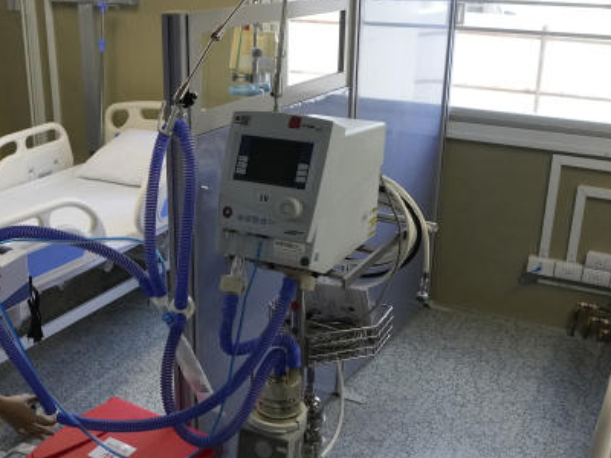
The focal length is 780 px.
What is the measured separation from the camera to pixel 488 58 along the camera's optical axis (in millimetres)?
3917

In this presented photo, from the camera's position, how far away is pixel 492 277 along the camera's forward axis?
3854 millimetres

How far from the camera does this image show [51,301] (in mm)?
3569

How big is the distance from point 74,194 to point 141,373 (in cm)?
99

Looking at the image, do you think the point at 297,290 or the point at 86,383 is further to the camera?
the point at 86,383

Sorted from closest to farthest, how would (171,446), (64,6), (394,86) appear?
1. (171,446)
2. (394,86)
3. (64,6)

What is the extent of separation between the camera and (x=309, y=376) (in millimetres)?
2017

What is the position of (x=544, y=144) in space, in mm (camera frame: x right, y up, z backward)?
(1099, 385, -3555)

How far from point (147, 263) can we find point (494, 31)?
8.27ft

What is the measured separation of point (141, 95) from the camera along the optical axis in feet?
15.1

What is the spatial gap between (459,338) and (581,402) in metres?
0.75

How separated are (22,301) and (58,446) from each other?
79cm

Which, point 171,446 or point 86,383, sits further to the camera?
point 86,383

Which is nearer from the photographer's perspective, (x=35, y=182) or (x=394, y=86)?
(x=394, y=86)

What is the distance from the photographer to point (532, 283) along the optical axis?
377cm

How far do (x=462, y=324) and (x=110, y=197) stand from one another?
178 centimetres

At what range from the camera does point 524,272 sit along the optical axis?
3772 millimetres

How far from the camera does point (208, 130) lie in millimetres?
1903

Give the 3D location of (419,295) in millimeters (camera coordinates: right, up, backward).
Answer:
(557, -325, -3754)

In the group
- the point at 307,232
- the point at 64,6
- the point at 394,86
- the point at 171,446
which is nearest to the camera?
the point at 307,232

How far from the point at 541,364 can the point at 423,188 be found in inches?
38.2

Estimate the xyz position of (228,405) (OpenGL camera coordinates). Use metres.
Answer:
(-0.22, -0.51, -2.26)

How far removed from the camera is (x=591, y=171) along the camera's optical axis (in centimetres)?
349
